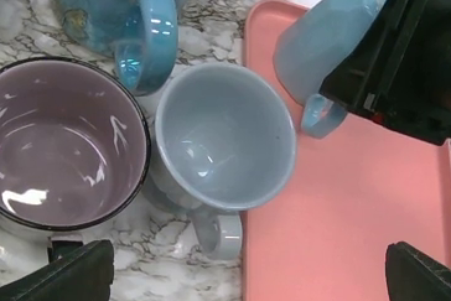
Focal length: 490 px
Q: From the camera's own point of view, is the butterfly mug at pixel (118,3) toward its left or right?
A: left
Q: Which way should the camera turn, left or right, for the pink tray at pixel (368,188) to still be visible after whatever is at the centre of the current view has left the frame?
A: right
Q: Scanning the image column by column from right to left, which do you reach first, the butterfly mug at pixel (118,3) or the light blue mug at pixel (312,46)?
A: the light blue mug
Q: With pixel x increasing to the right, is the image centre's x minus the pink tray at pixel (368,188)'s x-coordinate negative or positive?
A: negative
